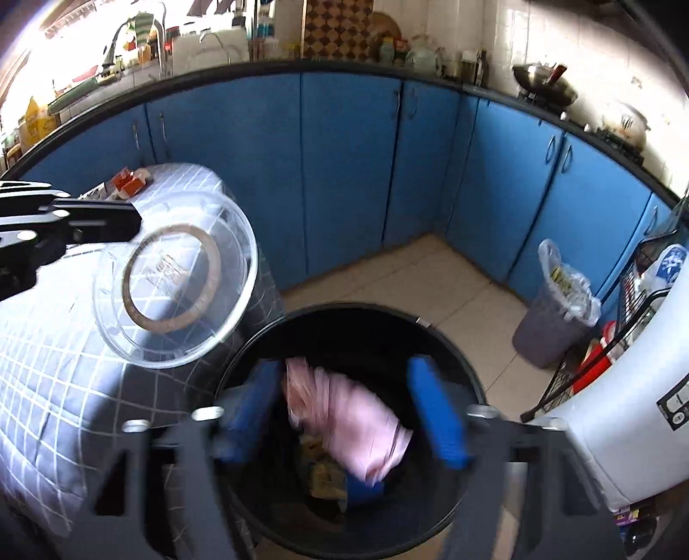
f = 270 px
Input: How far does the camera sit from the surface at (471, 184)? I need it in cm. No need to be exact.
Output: 97 cm
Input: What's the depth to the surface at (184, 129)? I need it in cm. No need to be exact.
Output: 42 cm
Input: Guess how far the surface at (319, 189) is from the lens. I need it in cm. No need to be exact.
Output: 76 cm
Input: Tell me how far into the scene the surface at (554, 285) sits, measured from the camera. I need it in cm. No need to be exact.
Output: 63 cm
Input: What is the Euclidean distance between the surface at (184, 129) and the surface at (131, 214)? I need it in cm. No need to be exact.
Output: 52 cm
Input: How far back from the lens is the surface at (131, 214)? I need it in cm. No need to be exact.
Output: 10 cm
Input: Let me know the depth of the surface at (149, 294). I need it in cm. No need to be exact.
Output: 16 cm
